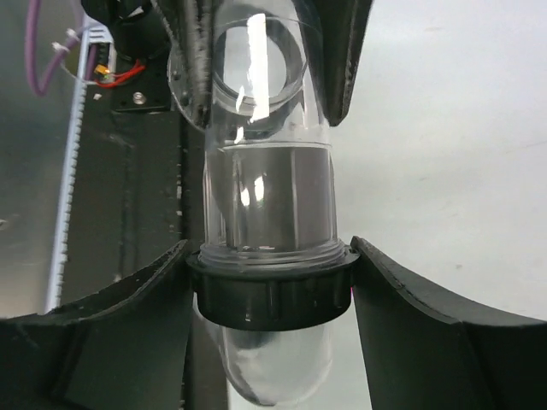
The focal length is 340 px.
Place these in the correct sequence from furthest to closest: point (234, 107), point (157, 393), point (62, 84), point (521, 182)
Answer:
1. point (62, 84)
2. point (521, 182)
3. point (234, 107)
4. point (157, 393)

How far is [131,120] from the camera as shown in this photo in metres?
0.398

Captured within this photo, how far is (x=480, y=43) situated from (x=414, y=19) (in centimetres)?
9.6

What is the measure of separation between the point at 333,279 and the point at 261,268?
24 millimetres

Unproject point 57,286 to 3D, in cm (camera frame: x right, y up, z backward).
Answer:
(-21.2, -8.2, -32.9)

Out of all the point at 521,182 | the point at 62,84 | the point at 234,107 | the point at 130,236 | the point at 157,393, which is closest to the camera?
the point at 157,393

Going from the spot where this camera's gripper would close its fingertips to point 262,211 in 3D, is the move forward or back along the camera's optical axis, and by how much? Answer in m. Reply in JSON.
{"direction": "back", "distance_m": 0.036}

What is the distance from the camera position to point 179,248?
0.128m

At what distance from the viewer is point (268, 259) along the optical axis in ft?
0.372

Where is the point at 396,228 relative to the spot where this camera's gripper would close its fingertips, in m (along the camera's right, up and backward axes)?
(0.131, -0.010, -0.212)

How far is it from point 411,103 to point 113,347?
433mm

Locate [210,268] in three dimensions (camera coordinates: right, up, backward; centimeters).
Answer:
(-2.2, -2.2, -11.5)

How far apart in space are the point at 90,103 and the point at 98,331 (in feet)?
1.368

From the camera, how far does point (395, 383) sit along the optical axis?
3.52 inches

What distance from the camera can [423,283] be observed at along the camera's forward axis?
0.095 meters

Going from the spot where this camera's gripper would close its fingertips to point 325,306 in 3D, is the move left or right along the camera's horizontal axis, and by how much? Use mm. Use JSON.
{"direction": "right", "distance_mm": 18}

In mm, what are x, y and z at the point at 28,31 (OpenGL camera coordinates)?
(-323, 226, -447)

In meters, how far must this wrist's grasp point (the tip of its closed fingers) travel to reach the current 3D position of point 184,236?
0.225

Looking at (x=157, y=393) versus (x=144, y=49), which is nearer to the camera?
(x=157, y=393)

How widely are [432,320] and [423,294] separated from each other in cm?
2.0

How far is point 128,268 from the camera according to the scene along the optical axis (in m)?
0.337

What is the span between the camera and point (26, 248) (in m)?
0.341

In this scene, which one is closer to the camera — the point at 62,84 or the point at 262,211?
the point at 262,211

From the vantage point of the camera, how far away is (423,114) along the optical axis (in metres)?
0.414

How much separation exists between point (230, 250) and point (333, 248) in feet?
0.121

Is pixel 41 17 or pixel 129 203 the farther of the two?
pixel 41 17

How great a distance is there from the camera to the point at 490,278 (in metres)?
0.347
